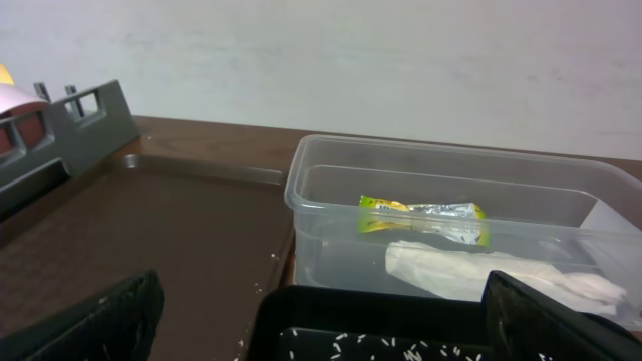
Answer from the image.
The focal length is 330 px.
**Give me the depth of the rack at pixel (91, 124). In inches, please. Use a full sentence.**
The rack at pixel (91, 124) lies at roughly 18.2 in from the camera.

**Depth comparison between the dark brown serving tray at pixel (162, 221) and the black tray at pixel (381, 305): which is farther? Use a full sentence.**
When the dark brown serving tray at pixel (162, 221) and the black tray at pixel (381, 305) are compared by camera distance, the farther is the dark brown serving tray.

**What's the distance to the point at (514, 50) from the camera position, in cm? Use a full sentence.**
From where the picture was taken, the point at (514, 50) is about 51.2 cm away.

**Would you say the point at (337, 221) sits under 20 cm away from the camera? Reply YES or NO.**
NO.

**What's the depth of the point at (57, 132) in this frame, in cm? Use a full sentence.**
From the viewpoint of this photo, the point at (57, 132) is 41.4 cm away.

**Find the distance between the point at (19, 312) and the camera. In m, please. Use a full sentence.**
The point at (19, 312) lies at roughly 0.264 m from the camera.

